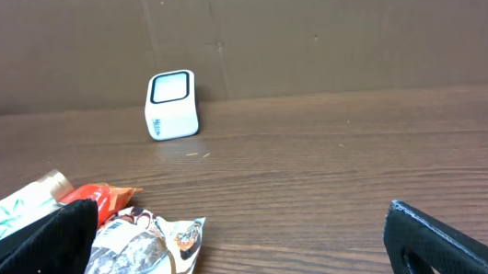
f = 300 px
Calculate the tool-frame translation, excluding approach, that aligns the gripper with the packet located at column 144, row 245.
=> The gripper should go 8.8cm left and 15.9cm down.
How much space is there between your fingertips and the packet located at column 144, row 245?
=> Estimated at 22.1cm.
